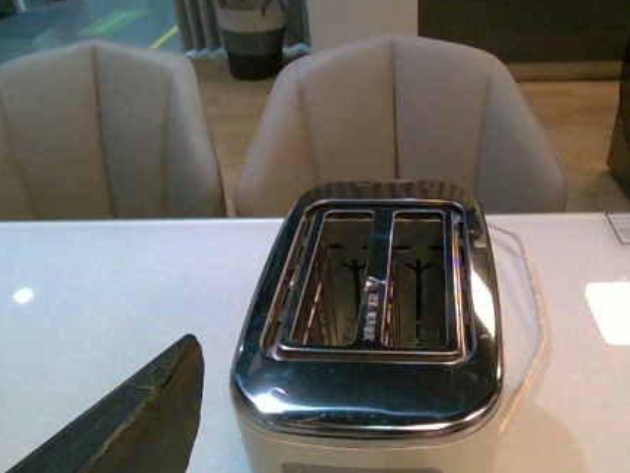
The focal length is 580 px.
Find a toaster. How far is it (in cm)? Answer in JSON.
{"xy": [368, 367], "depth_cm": 30.7}
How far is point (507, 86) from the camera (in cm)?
90.1
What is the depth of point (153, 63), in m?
0.918
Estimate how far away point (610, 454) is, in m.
0.479
